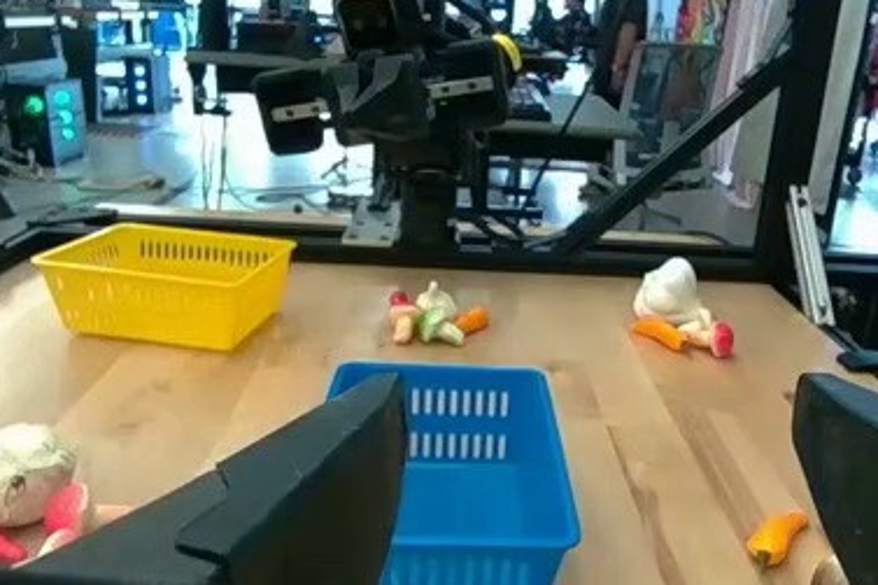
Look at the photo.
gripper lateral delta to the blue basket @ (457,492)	5.2 centimeters left.
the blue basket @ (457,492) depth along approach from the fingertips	24.5 centimeters.
